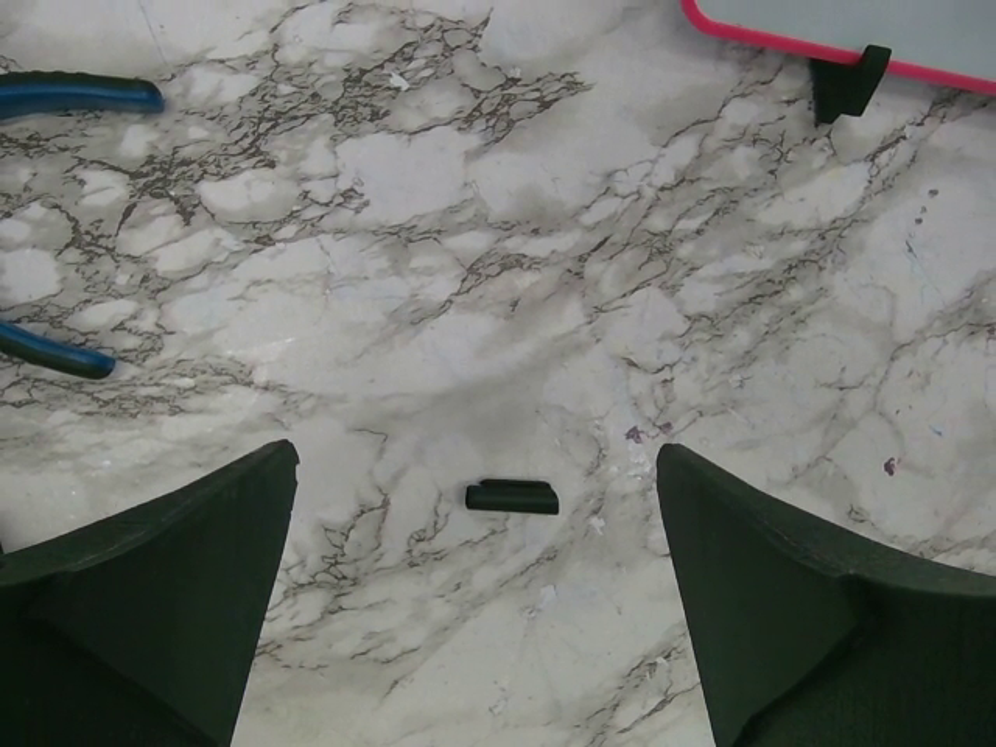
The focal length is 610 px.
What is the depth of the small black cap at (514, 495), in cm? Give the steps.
Real size ≈ 4.2 cm
Endpoints: (465, 493), (557, 498)
Size in pixels = sqrt((557 - 465)^2 + (498 - 493)^2) = 92 px
Depth = focal length * real size / size in pixels = 610 * 4.2 / 92 = 27.8 cm
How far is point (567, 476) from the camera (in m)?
0.29
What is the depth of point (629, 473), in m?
0.29
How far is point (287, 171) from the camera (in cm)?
26.2
